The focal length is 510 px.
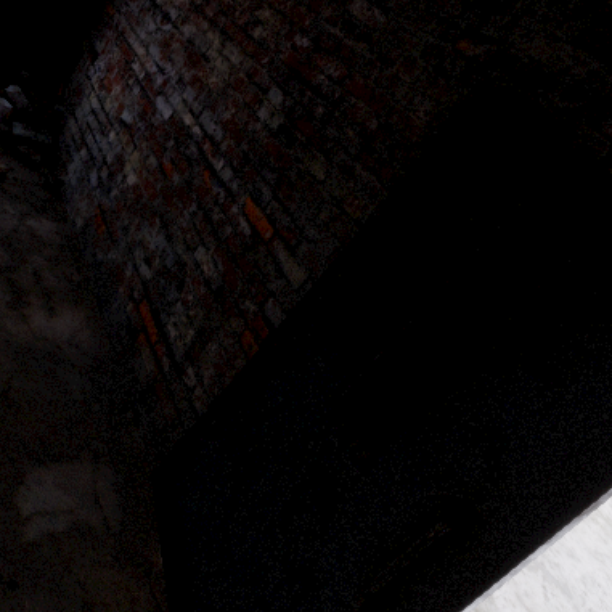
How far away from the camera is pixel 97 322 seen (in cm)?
311

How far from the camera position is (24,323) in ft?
8.97

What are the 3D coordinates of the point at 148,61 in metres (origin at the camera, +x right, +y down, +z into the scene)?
(-1.10, -1.74, 3.52)

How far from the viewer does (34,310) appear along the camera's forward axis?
285 centimetres

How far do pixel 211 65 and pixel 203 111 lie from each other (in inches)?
12.4

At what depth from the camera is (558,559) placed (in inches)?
189

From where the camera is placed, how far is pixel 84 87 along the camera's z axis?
417 cm

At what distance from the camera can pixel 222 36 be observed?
297 centimetres

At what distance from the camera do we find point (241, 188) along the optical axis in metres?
2.54

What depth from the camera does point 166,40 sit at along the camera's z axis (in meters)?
3.42

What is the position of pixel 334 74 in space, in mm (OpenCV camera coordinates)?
(135, -1074, 2272)

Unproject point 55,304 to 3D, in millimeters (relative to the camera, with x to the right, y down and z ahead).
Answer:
(-1419, -32, 2993)

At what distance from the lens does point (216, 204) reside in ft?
8.71
